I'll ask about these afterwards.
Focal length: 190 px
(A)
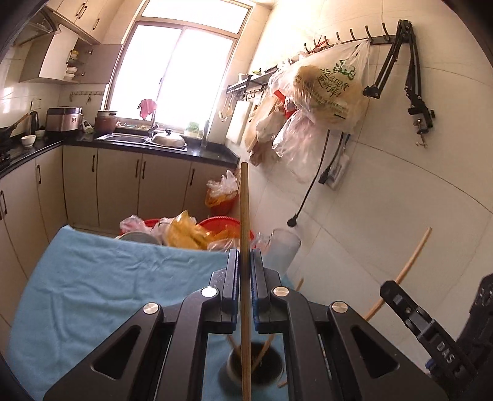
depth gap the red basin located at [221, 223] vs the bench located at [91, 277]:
0.66 meters.
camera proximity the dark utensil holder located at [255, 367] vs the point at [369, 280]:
The dark utensil holder located at [255, 367].
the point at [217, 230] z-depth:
0.96 meters.
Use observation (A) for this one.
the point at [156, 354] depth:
0.05 meters.
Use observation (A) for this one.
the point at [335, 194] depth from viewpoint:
0.56 meters.
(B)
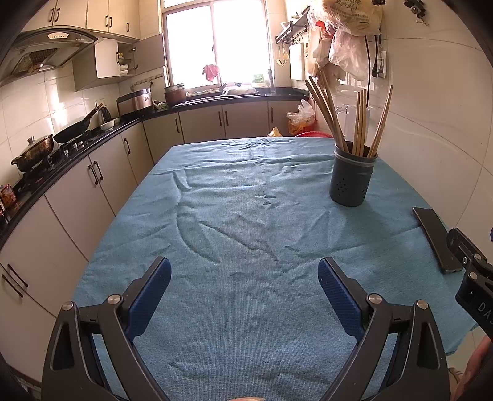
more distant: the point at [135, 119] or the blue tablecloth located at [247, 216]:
The point at [135, 119].
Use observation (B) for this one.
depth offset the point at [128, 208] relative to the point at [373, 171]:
-0.07 meters.
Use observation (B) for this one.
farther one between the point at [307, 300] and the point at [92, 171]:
The point at [92, 171].
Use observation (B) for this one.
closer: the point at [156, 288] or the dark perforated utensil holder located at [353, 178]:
The point at [156, 288].
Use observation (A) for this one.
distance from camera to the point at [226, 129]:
1.71 meters.
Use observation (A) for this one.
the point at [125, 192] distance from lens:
1.22 meters.
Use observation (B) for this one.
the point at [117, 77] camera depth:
1.24 meters.
